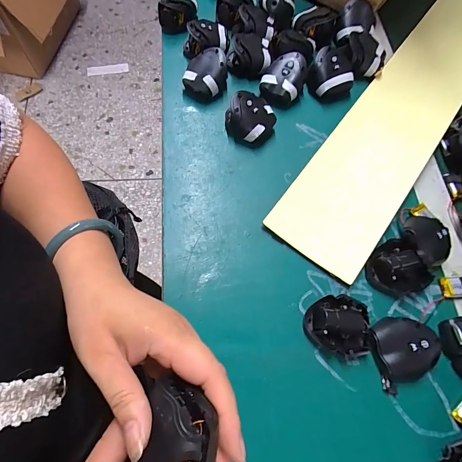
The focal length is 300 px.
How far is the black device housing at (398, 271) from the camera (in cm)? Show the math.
Opposite edges: (376, 247), (421, 291)
Real span ≈ 6.4 cm
Span in the image = √((421 - 376)² + (291 - 247)²) = 63 px
Depth = focal length · real span / span in the image = 300 · 6.4 / 63 = 30.5 cm
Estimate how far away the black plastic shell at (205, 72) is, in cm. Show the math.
Opposite edges: (206, 48), (206, 103)
Real span ≈ 7.3 cm
Span in the image = 103 - 48 = 55 px
Depth = focal length · real span / span in the image = 300 · 7.3 / 55 = 39.8 cm
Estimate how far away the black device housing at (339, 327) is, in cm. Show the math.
Opposite edges: (302, 324), (369, 324)
Real span ≈ 6.4 cm
Span in the image = 369 - 302 = 67 px
Depth = focal length · real span / span in the image = 300 · 6.4 / 67 = 28.7 cm
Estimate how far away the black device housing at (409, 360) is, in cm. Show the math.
Opposite edges: (394, 317), (394, 394)
Real span ≈ 7.2 cm
Span in the image = 394 - 317 = 77 px
Depth = focal length · real span / span in the image = 300 · 7.2 / 77 = 28.1 cm
